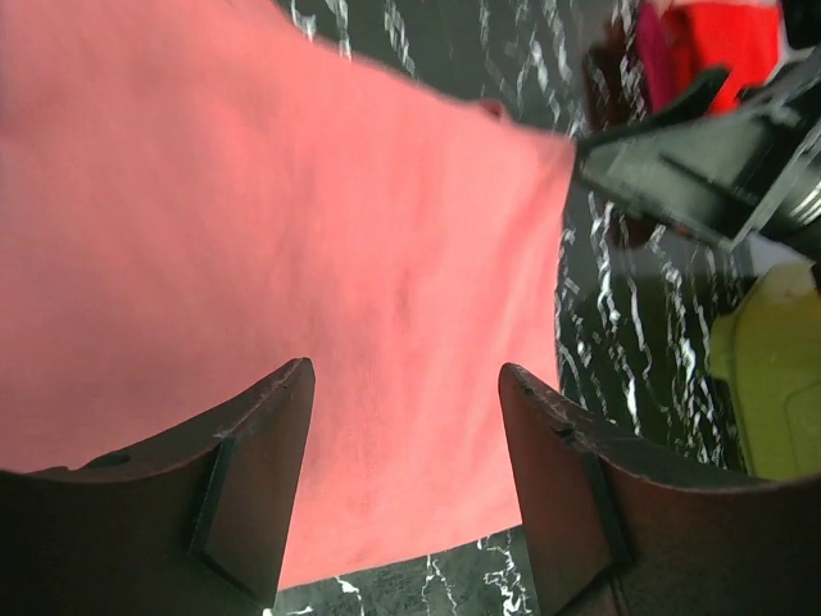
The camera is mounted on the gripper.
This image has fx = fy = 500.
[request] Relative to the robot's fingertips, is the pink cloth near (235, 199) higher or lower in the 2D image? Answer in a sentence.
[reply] The pink cloth near (235, 199) is higher in the 2D image.
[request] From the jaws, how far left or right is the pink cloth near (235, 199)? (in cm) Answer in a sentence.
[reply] With respect to the gripper tips, the lateral displacement of the pink cloth near (235, 199) is 6.2 cm left.
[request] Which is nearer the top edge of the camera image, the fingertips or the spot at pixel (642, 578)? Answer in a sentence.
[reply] The fingertips are closer to the top edge than the spot at pixel (642, 578).
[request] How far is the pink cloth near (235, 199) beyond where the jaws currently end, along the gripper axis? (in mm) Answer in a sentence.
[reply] The pink cloth near (235, 199) lies ahead of the gripper tips, along the gripper axis, by 65 mm.
